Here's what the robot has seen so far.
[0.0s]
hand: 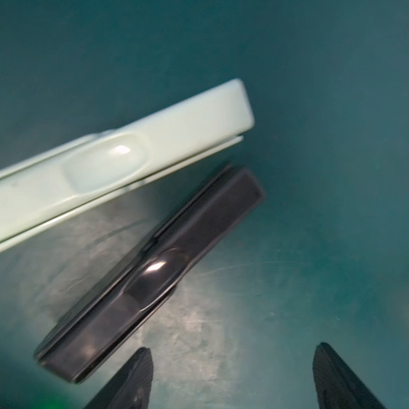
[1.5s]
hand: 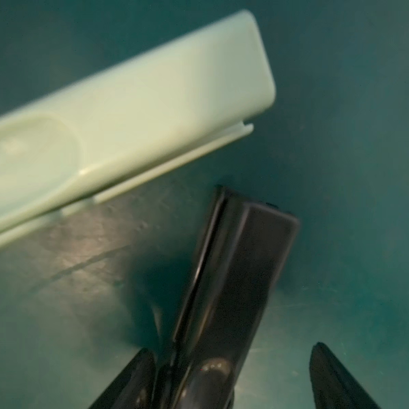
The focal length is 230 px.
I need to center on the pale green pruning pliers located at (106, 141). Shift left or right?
The answer is left.
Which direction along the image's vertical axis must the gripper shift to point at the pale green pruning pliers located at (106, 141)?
Up, in the camera frame.
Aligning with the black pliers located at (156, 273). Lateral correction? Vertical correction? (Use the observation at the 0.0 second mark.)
That's 37 millimetres to the left and 13 millimetres up.
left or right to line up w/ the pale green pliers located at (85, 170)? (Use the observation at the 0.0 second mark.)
Left, no doubt.
